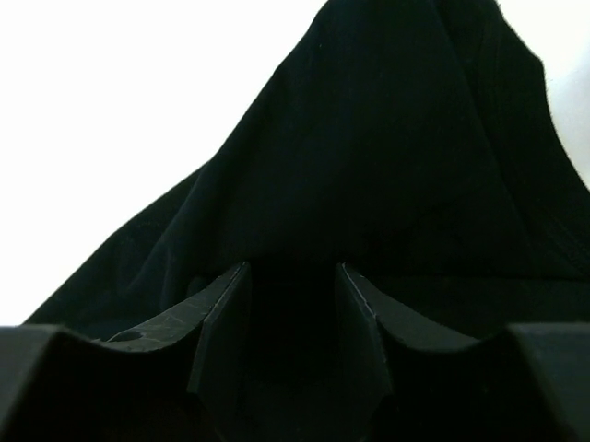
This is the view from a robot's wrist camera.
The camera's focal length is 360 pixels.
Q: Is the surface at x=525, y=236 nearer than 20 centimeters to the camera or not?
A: Yes
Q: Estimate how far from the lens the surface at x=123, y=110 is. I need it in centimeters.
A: Approximately 17.2 centimeters
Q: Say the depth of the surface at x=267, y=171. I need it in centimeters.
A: Approximately 14.8 centimeters
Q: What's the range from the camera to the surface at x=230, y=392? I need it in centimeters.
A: Approximately 10.2 centimeters
